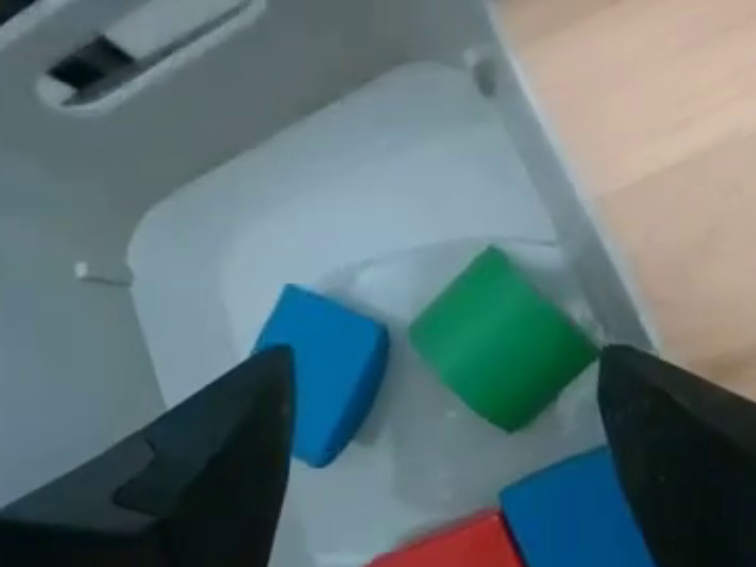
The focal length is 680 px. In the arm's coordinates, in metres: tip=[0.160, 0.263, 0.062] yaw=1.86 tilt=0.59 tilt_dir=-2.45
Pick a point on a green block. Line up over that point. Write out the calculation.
Green block: pixel (500, 334)
Where the gripper would land: (476, 386)
Gap right in the image ≈ 0.006 m
Gap up in the image ≈ 0.012 m
Image right, in the arm's axes = (cos(yaw), sin(yaw)) = (cos(1.86), sin(1.86)) = (-0.285, 0.958)
Image up, in the arm's axes = (-sin(yaw), cos(yaw)) = (-0.958, -0.285)
Move = gap right * image right + gap up * image up = 0.006 * (-0.285, 0.958) + 0.012 * (-0.958, -0.285) = (-0.013, 0.002) m
Target = tip + move = (0.160, 0.263) + (-0.013, 0.002) = (0.147, 0.265) m
Length of the move = sqrt((-0.013)^2 + 0.002^2) = 0.013 m
Already lined up (within 0.02 m)? 0.013 < 0.02, so yes
